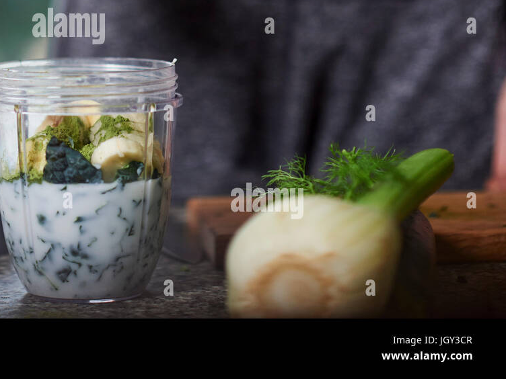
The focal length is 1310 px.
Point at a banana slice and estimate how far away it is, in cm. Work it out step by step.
Position in the image: (117, 154)
Opposite edges: (95, 166), (141, 142)
Size in pixels = sqrt((141 - 95)**2 + (166 - 142)**2) = 52 px
Actual size ~ 2.6 cm
Depth = focal length * actual size / size in pixels = 1310 * 2.6 / 52 = 65.5 cm
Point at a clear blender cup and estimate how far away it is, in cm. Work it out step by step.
Position in the image: (83, 172)
Opposite edges: (82, 58), (85, 302)
Size in pixels = sqrt((85 - 82)**2 + (302 - 58)**2) = 244 px
Actual size ~ 12.4 cm
Depth = focal length * actual size / size in pixels = 1310 * 12.4 / 244 = 66.6 cm
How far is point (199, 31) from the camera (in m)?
1.119
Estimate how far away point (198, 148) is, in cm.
112.4
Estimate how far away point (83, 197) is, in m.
0.664
